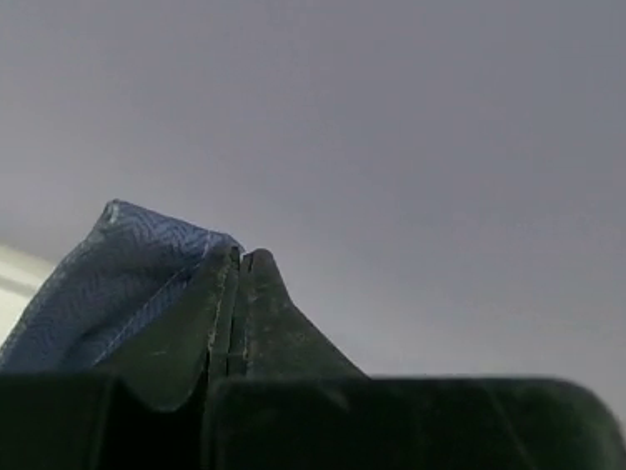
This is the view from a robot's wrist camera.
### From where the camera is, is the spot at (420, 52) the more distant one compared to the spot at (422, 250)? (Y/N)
N

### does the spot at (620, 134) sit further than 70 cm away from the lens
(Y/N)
N

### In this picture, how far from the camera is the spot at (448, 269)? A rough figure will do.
51 cm, roughly.

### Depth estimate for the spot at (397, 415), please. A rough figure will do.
The spot at (397, 415) sits about 3 cm away.

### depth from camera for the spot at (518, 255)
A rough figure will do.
48 cm, roughly.

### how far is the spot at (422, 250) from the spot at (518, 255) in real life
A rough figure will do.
It's about 7 cm.

